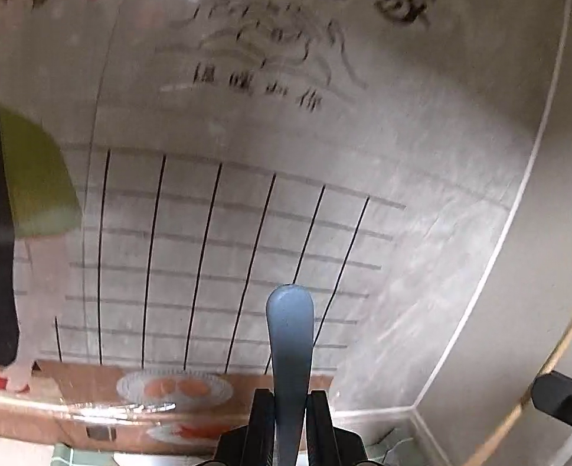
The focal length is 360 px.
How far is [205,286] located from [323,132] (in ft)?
0.50

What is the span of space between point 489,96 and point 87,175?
345mm

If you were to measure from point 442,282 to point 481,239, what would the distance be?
64 mm

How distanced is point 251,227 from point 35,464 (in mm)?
334

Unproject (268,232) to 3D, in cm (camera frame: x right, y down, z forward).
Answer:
(-1.4, -0.1, 28.6)

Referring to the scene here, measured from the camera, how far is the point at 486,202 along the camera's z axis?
1.092ft

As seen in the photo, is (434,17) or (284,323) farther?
(434,17)

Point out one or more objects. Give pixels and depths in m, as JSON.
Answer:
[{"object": "decorated wall sticker", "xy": [145, 236], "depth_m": 0.260}, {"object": "blue plastic spoon", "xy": [290, 355], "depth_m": 0.106}]

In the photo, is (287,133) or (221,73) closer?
(221,73)

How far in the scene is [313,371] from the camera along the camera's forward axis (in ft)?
1.17

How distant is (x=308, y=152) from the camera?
27.1 cm

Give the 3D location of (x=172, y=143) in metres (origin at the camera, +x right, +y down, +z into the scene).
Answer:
(-0.078, -0.065, 0.241)

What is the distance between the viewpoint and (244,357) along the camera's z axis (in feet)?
1.07

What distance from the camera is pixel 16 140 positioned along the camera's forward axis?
20.4cm

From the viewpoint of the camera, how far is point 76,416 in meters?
0.29

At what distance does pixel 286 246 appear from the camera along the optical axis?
29.5 centimetres

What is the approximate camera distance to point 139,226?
0.840 ft

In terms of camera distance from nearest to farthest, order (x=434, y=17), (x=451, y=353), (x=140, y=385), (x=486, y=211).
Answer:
(x=434, y=17)
(x=140, y=385)
(x=486, y=211)
(x=451, y=353)
